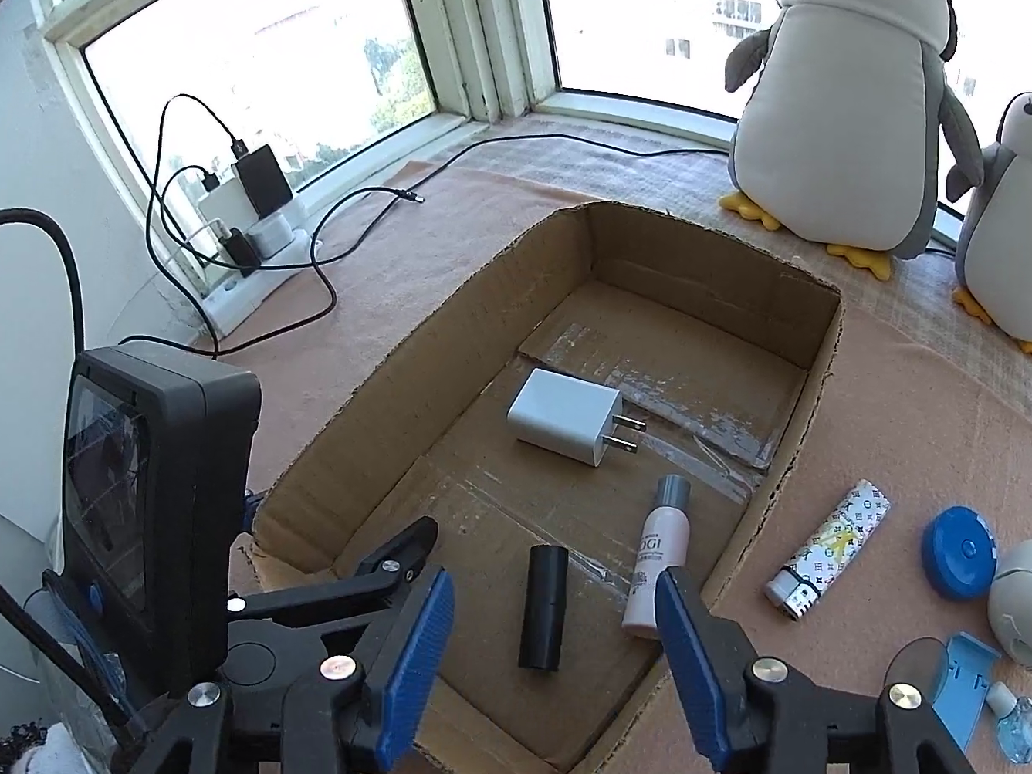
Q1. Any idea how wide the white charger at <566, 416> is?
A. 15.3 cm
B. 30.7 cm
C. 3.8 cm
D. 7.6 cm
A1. C. 3.8 cm

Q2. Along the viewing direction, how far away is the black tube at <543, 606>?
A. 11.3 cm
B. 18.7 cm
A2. B. 18.7 cm

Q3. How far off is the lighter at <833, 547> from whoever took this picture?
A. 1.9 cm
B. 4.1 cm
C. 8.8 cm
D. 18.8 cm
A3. D. 18.8 cm

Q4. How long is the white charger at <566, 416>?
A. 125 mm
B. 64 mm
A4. B. 64 mm

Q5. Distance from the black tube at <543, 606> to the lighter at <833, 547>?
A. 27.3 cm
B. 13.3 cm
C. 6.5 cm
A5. B. 13.3 cm

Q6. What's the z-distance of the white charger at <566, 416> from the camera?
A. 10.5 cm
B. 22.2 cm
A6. B. 22.2 cm

